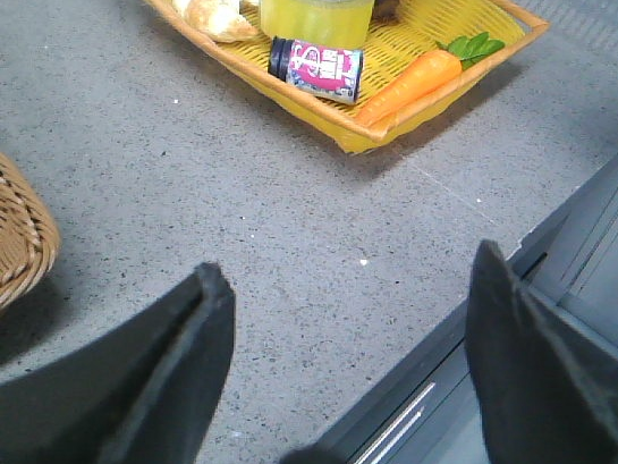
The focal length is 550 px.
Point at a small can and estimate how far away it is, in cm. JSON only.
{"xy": [321, 70], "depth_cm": 47.0}
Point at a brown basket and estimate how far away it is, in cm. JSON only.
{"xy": [28, 232], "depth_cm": 28.8}
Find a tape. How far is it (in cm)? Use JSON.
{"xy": [301, 8], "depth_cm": 50.4}
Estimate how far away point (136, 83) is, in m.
0.50
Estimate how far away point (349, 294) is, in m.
0.37
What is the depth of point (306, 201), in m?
0.42
